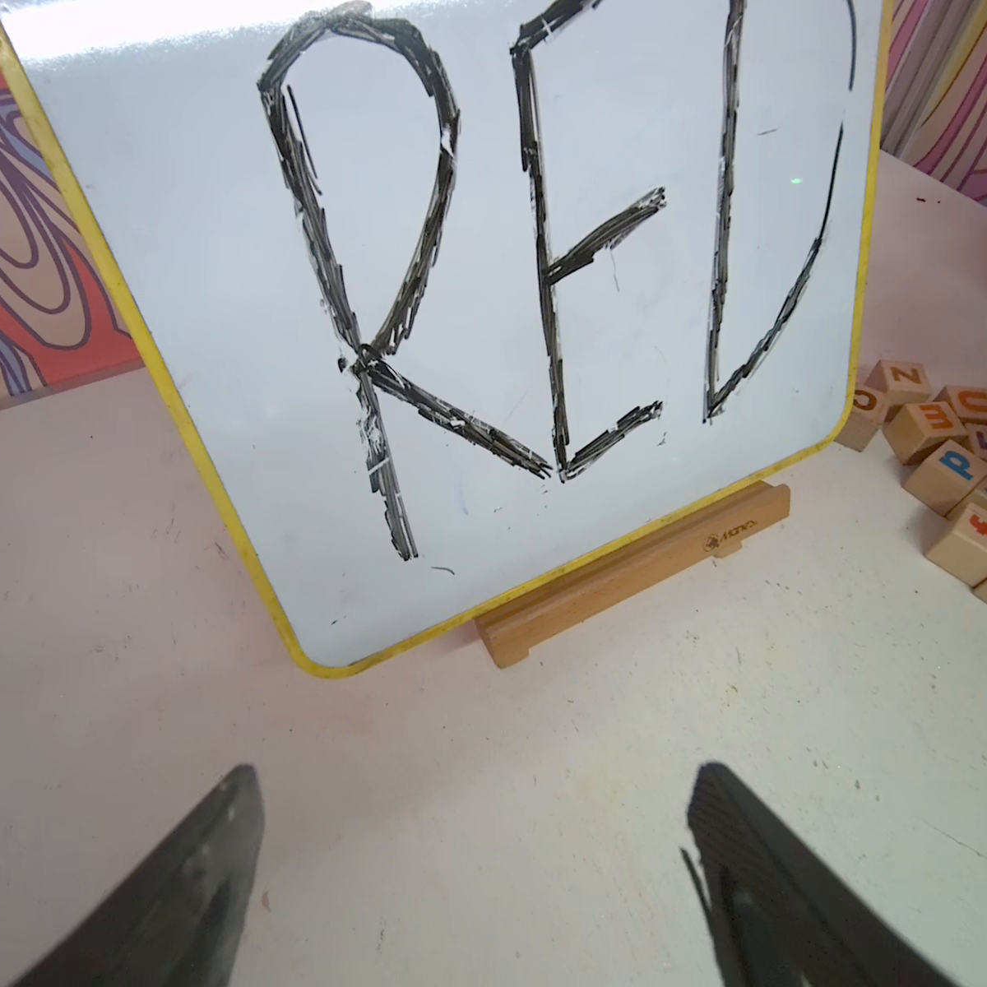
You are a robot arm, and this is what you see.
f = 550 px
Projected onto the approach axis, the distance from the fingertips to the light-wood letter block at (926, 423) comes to 29.2 centimeters.
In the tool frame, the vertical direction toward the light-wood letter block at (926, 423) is down.
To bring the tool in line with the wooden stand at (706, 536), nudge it right.
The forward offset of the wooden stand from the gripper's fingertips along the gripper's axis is 19.4 centimeters.
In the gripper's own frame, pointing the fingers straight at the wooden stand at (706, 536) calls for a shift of 12.5 centimeters right and 7.0 centimeters down.
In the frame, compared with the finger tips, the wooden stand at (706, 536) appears higher.
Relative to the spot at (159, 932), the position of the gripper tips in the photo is higher.
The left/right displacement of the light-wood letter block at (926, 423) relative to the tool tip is 30.7 centimeters right.
